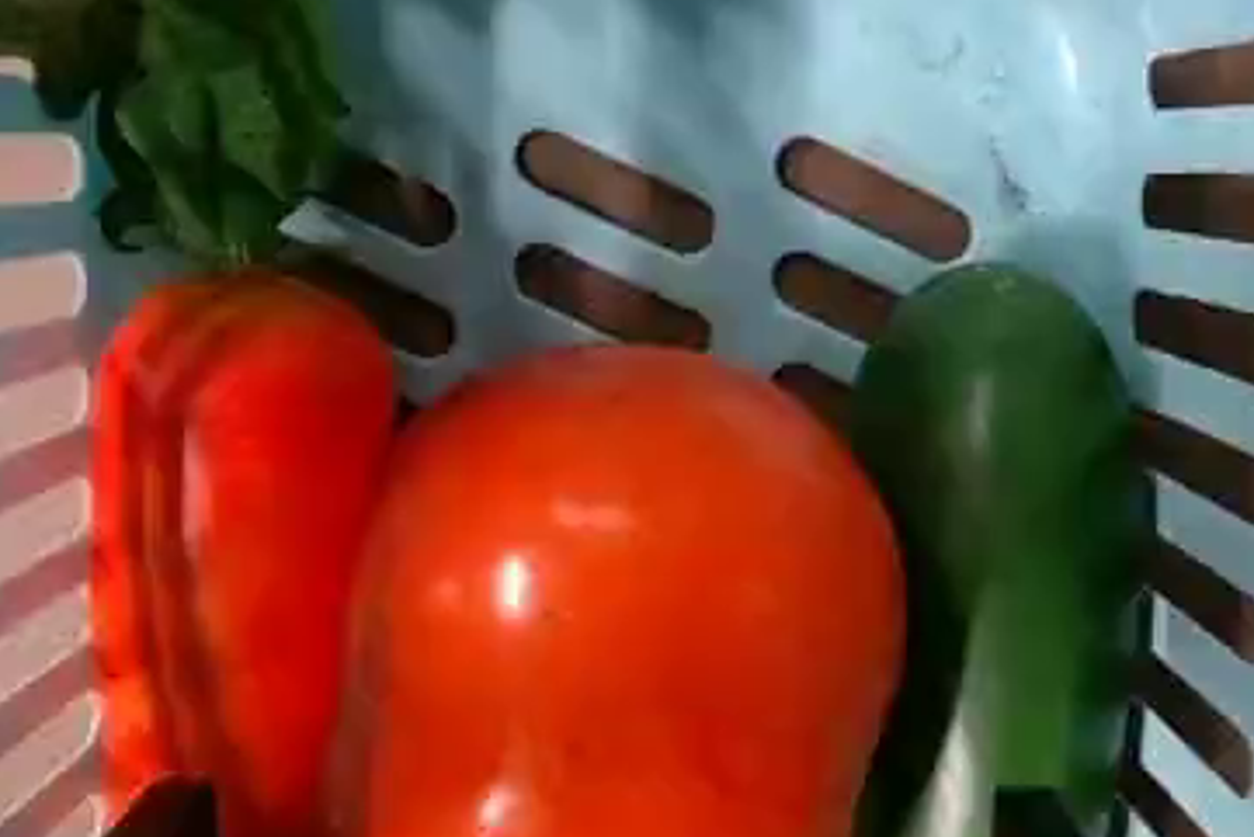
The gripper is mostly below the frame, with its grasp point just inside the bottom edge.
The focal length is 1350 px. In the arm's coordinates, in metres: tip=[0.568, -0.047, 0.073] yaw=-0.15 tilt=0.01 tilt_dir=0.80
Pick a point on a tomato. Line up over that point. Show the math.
Tomato: pixel (627, 595)
Spot straight below the gripper: (615, 803)
Gap right in the image ~ 0.002 m
Gap up in the image ~ 0.027 m
Image right, in the arm's axes = (cos(yaw), sin(yaw)) = (cos(-0.15), sin(-0.15)) = (0.989, -0.149)
Image up, in the arm's axes = (-sin(yaw), cos(yaw)) = (0.149, 0.989)
Move = gap right * image right + gap up * image up = 0.002 * (0.989, -0.149) + 0.027 * (0.149, 0.989) = (0.006, 0.026) m
New position = tip + move = (0.568, -0.047) + (0.006, 0.026) = (0.574, -0.021) m
Length of the move = sqrt(0.006**2 + 0.026**2) = 0.027 m
Lined up already (within 0.02 m)? 0.027 >= 0.02, so no
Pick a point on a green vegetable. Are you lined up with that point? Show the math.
Green vegetable: pixel (988, 394)
Spot straight below the gripper: (615, 803)
Gap right in the image ~ 0.050 m
Gap up in the image ~ 0.042 m
Image right, in the arm's axes = (cos(yaw), sin(yaw)) = (cos(-0.15), sin(-0.15)) = (0.989, -0.149)
Image up, in the arm's axes = (-sin(yaw), cos(yaw)) = (0.149, 0.989)
Move = gap right * image right + gap up * image up = 0.050 * (0.989, -0.149) + 0.042 * (0.149, 0.989) = (0.056, 0.034) m
New position = tip + move = (0.568, -0.047) + (0.056, 0.034) = (0.624, -0.013) m
Length of the move = sqrt(0.056**2 + 0.034**2) = 0.066 m
Lined up (within 0.02 m)? 0.066 >= 0.02, so no
